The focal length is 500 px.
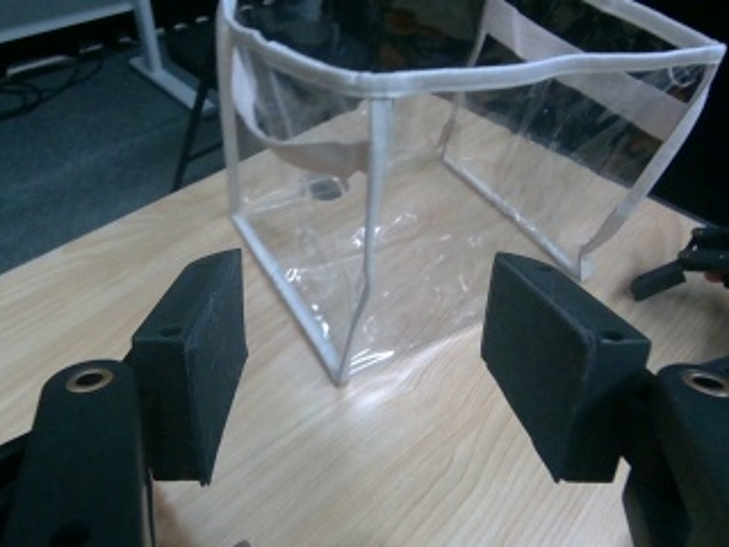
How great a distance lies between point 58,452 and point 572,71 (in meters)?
0.285

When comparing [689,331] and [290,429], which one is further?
[689,331]

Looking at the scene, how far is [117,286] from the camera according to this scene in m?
0.386

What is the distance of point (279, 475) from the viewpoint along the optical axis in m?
0.302

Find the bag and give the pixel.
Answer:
[431, 172]

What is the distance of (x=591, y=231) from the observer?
41.8 centimetres

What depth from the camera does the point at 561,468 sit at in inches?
3.27

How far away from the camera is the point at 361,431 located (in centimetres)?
32.9

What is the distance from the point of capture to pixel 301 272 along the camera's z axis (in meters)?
0.413

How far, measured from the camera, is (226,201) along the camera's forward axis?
47.0cm

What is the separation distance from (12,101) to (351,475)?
1.936m

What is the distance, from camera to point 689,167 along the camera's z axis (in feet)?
4.351

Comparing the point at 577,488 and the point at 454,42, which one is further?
the point at 454,42

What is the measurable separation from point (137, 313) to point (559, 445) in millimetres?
354

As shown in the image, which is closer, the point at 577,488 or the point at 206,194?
the point at 577,488

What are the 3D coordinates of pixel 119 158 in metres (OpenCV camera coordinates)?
(-0.762, -0.358, 1.474)

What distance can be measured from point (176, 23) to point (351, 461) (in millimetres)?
2263

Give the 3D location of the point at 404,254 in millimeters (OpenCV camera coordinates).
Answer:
(34, -17, 444)
